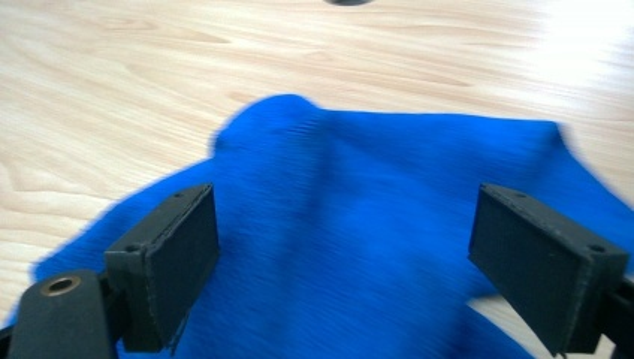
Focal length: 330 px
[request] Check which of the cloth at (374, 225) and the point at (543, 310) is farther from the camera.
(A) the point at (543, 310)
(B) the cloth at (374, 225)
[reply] B
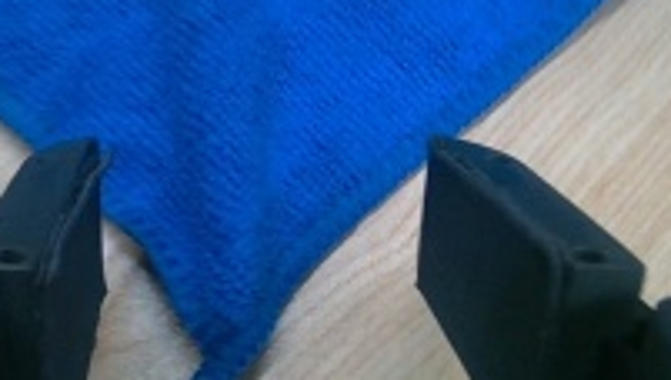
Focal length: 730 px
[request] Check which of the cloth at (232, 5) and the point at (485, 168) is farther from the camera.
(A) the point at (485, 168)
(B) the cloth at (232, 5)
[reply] B
